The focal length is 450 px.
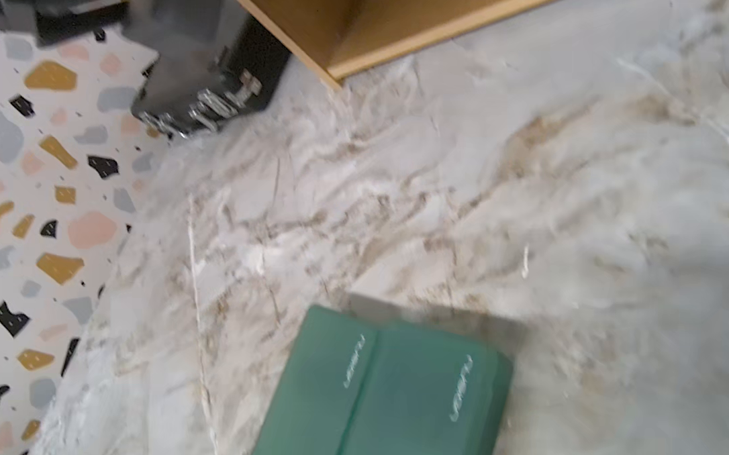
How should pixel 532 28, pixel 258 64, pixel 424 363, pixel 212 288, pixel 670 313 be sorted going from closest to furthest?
pixel 670 313
pixel 424 363
pixel 532 28
pixel 212 288
pixel 258 64

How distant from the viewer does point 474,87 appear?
12.41 inches

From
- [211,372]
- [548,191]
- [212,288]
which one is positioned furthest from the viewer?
[212,288]

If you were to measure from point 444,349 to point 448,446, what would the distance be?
4.1 centimetres

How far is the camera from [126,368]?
51.0 centimetres

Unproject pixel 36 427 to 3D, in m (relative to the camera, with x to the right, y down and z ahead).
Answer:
(-0.463, 0.267, 0.666)

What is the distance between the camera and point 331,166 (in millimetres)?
396

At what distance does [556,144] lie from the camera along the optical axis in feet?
0.822

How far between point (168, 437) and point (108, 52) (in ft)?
1.903

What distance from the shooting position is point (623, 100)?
23.4cm

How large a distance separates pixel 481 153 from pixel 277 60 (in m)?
0.331

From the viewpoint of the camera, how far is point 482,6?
310 millimetres

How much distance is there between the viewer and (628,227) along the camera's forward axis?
206 mm

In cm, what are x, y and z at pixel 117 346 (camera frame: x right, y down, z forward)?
(-28.7, 13.1, 54.6)

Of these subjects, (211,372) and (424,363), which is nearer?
(424,363)

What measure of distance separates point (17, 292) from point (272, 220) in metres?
0.464

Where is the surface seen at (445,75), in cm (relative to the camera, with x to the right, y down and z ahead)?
(6.3, -10.7, 34.2)

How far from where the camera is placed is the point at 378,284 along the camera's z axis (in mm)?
302

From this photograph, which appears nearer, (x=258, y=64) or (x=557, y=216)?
(x=557, y=216)

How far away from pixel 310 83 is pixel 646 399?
0.411 meters

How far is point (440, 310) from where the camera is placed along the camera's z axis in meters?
0.260

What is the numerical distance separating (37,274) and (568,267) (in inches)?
28.44
